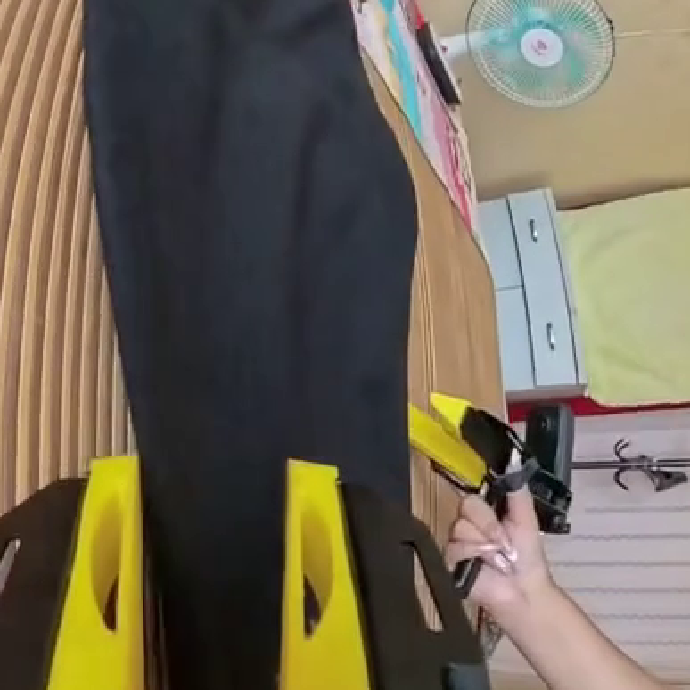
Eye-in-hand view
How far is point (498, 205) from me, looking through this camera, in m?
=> Roughly 2.686 m.
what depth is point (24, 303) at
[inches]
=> Point (24, 303) sits about 5.0 in away.
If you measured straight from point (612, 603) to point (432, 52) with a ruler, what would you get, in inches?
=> That's roughly 112.1 in.
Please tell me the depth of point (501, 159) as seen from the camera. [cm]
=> Estimated at 241.9 cm.
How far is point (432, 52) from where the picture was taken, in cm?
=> 138.8 cm from the camera.
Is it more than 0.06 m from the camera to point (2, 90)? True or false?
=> true
